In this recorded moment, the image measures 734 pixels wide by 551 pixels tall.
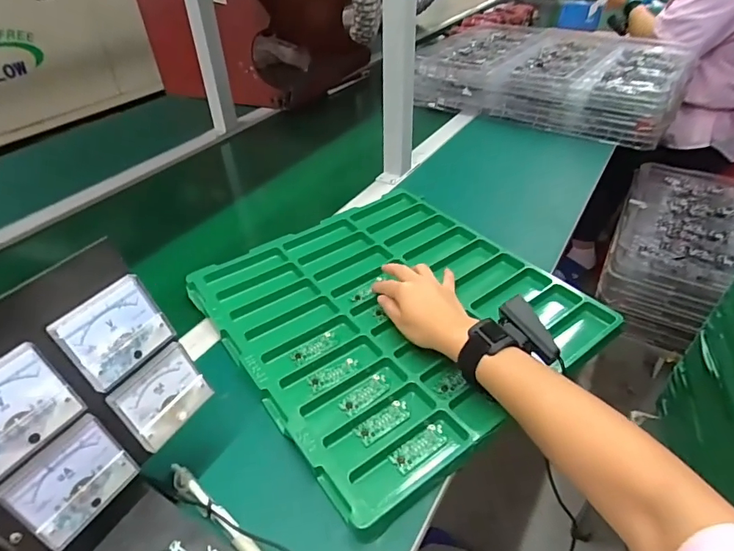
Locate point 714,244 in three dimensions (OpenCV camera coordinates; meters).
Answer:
(0.641, -0.057, 0.845)

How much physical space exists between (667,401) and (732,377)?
7.39 inches

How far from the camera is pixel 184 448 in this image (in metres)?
0.427

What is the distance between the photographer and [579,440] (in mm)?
329

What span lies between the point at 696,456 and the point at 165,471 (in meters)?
0.657

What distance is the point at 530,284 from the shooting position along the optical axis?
23.31 inches

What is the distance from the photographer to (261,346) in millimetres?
512

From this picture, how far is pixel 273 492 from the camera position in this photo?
1.328 ft

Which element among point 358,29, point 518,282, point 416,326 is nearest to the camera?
point 416,326

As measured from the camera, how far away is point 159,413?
1.151 ft

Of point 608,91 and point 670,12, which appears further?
point 670,12

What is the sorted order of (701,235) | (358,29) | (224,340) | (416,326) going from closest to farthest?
(416,326), (224,340), (701,235), (358,29)

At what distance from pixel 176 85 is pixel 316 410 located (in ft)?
3.598

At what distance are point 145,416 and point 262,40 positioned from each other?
130.4 centimetres

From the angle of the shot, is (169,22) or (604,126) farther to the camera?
(169,22)

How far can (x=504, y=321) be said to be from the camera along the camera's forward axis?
0.462 metres

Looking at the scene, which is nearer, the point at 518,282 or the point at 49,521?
the point at 49,521

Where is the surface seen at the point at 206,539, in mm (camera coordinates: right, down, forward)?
(-112, 184, 319)

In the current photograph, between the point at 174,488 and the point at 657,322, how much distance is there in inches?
32.48

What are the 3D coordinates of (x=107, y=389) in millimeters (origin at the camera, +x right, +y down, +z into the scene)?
(-179, 78, 315)

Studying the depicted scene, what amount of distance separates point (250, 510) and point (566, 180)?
28.85 inches

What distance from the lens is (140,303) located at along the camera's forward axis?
0.344 metres

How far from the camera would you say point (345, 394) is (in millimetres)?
468
